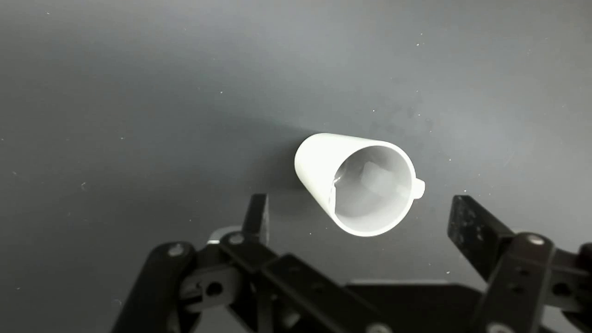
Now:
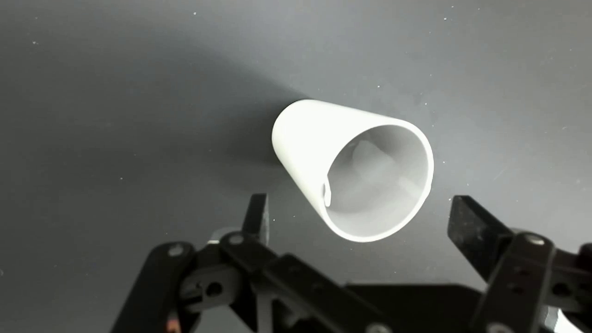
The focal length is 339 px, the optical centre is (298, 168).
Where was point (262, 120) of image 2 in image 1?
[284, 156]
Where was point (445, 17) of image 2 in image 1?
[419, 44]
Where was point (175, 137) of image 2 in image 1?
[221, 181]
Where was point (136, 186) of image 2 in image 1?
[199, 222]
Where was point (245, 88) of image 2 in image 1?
[267, 135]
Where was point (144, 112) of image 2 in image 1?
[197, 166]
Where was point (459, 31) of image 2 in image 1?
[434, 52]
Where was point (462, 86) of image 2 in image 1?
[449, 95]
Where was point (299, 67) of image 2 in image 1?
[305, 110]
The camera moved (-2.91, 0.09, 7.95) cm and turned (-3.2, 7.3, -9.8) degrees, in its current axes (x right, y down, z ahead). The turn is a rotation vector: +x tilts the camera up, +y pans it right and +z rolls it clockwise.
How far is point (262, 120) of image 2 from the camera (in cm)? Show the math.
Match in image 1: (284, 156)
Lens distortion: small
Corrected for the turn = (284, 156) rotated by (3.2, -7.3, 9.8) degrees = (244, 131)
Disparity in x = 244 - 262 = -18 px
Pixels from centre = 244 - 298 = -54 px
Depth = (focal length * move right - pixels from centre * move ahead) / disparity = (339 * (-2.91) - (-54) * 7.95) / (-18) = (-986.49 - (-429.3)) / (-18) = -557.19 / (-18) = 31.0 cm
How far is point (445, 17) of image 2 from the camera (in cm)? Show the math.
Match in image 1: (419, 44)
Lens distortion: small
Corrected for the turn = (419, 44) rotated by (3.2, -7.3, 9.8) degrees = (394, 46)
Disparity in x = 394 - 445 = -51 px
Pixels from centre = 394 - 298 = 96 px
Depth = (focal length * move right - pixels from centre * move ahead) / disparity = (339 * (-2.91) - 96 * 7.95) / (-51) = (-986.49 - 763.2) / (-51) = -1749.69 / (-51) = 34.3 cm
